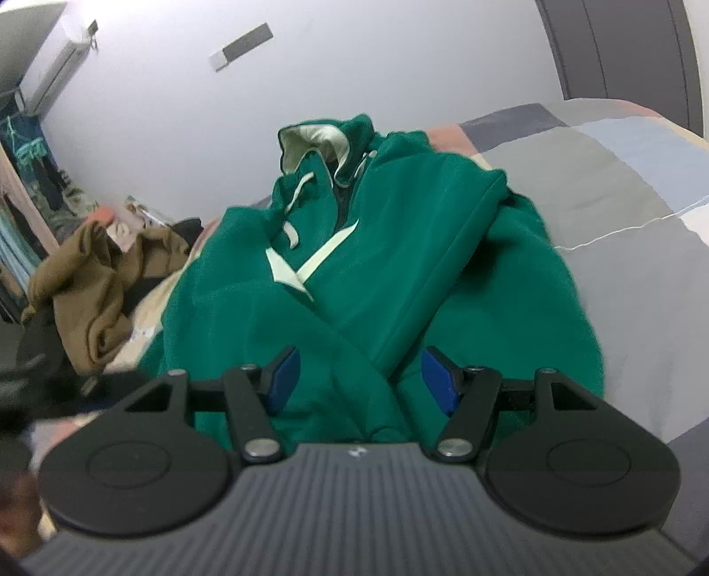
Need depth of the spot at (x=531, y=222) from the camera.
It's 0.240 m away.
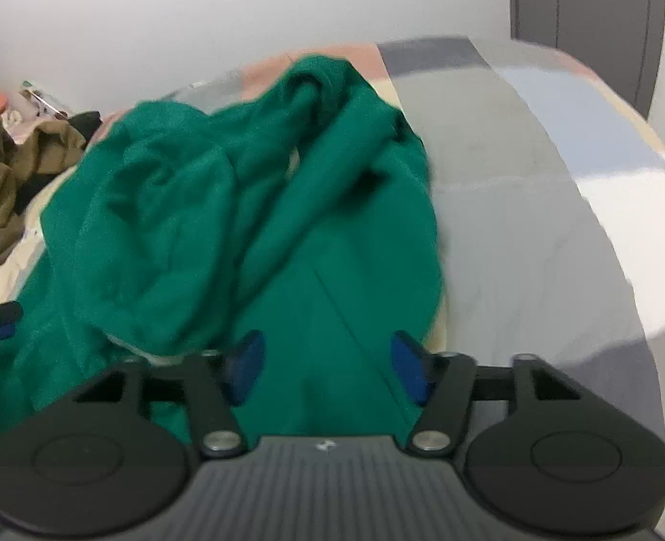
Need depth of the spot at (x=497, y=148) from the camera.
It's 0.336 m away.
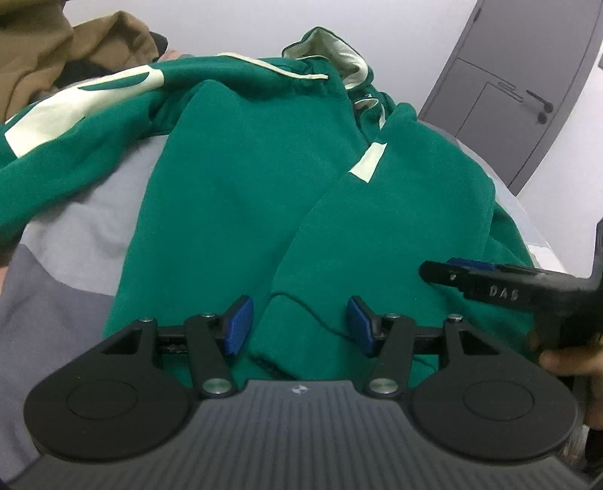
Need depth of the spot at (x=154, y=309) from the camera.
It's 0.136 m away.
